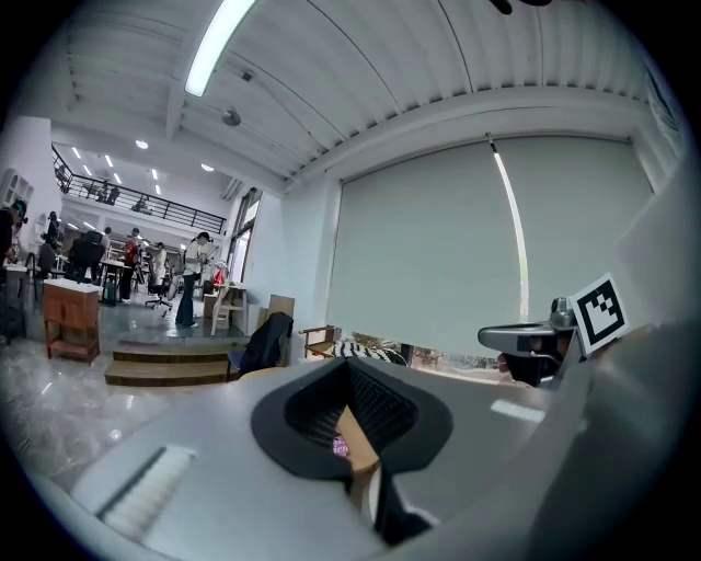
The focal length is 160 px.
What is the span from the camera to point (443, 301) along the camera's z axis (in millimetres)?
1108

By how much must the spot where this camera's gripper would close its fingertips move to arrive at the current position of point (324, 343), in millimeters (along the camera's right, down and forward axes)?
(-193, 496, 1207)

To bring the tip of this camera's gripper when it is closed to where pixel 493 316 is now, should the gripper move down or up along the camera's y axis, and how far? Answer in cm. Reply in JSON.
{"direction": "down", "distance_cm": 20.3}

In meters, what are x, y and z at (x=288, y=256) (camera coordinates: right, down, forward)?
(-0.774, -0.280, 2.109)

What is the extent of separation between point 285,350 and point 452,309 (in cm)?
182.0

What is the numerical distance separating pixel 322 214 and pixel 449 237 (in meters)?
1.33

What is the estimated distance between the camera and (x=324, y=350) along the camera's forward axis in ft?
3.83

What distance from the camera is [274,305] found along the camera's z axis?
2.13 meters

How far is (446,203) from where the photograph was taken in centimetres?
117.5

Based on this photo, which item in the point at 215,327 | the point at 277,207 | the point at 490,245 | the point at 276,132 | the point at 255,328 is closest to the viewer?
the point at 490,245

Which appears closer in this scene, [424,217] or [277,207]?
[424,217]

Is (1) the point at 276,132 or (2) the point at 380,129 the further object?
(1) the point at 276,132

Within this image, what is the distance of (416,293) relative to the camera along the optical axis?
124.3cm

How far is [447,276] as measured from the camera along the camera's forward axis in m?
1.11

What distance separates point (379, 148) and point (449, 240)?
48.12 inches

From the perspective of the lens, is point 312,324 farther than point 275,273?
No

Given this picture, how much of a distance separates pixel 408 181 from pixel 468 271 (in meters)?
1.02

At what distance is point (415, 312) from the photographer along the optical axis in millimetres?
1224

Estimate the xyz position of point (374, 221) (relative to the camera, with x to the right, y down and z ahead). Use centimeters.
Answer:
(27.3, -56.7, 159.8)

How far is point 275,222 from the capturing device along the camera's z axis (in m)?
2.54

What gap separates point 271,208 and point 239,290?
5.246ft

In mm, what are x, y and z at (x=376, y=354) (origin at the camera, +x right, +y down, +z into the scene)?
(172, 449, 905)

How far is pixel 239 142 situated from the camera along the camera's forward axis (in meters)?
1.57

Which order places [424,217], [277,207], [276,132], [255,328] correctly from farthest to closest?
1. [277,207]
2. [255,328]
3. [276,132]
4. [424,217]

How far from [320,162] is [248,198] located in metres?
4.85

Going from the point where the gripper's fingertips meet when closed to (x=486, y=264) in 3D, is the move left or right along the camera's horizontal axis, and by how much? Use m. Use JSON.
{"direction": "right", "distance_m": 0.971}

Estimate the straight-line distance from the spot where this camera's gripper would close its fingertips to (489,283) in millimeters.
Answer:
1266
